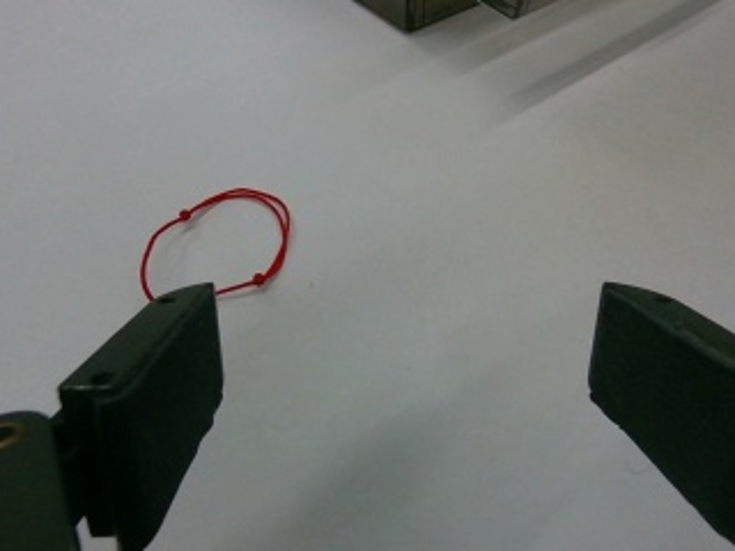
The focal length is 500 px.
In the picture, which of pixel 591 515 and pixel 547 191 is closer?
pixel 591 515

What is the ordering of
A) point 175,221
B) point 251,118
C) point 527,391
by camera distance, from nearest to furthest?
point 527,391 → point 175,221 → point 251,118

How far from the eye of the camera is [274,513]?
13.6 cm

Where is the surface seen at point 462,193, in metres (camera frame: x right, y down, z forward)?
(0.039, -0.034, 0.207)

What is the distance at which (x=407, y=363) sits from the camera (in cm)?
16.2

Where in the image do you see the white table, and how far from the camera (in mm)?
(520, 230), 194 mm

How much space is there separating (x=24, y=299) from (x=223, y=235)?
0.075 m

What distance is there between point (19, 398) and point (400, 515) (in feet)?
0.410

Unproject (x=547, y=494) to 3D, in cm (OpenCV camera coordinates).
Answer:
(5.0, 6.1, 13.7)

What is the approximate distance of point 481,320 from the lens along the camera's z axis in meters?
0.171

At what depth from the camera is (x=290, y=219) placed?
0.200 m

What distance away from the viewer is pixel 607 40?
0.274 meters

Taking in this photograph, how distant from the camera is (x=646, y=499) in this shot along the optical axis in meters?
0.136

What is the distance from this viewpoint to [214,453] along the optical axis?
14.7 centimetres

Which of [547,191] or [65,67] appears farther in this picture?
[65,67]

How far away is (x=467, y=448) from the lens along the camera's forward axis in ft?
0.476

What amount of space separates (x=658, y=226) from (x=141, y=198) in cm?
20.9

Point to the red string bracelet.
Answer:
(219,244)

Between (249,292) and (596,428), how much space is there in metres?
0.122
